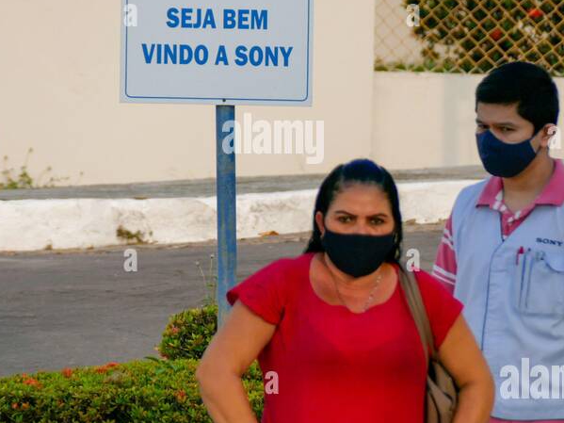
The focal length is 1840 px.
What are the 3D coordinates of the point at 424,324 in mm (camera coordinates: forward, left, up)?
(4022, -311, -247)

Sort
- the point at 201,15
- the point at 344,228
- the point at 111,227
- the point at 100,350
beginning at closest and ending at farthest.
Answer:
the point at 344,228
the point at 201,15
the point at 100,350
the point at 111,227

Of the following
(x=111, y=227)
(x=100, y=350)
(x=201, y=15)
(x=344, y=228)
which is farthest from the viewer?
(x=111, y=227)

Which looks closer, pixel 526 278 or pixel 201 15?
pixel 526 278

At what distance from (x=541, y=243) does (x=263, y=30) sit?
75.3 inches

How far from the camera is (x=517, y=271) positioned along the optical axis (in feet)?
14.4

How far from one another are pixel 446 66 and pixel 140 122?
2557 mm

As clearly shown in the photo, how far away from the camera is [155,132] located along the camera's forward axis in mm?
13082

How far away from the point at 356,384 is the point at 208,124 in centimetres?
928

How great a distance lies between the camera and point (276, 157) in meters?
13.4

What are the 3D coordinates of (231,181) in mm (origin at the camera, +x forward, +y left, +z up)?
(6147, 170, 101)

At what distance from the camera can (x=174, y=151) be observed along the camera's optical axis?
13155 mm

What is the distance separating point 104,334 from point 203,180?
4.37 metres

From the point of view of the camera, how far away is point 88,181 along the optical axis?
13.0 meters

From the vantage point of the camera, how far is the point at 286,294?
4.01m

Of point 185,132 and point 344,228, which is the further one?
point 185,132

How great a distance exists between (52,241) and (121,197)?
2.25 ft

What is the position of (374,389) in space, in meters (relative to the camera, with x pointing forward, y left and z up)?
(3.94, -0.20, -0.38)

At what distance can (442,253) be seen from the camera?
15.3 ft

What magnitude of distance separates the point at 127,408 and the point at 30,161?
7.35 metres

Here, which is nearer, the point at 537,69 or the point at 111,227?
the point at 537,69

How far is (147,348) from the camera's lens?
8594 millimetres

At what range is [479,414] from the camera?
4041 mm
